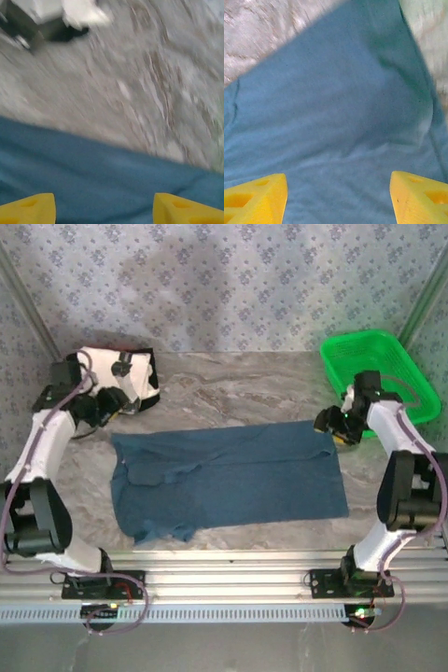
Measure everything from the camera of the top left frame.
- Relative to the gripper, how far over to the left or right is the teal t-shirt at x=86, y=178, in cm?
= 2.2 to the left
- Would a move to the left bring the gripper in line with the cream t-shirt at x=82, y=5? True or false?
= True
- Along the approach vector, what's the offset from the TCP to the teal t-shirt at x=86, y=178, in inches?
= 6.5
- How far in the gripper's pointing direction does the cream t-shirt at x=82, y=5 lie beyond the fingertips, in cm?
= 17.6
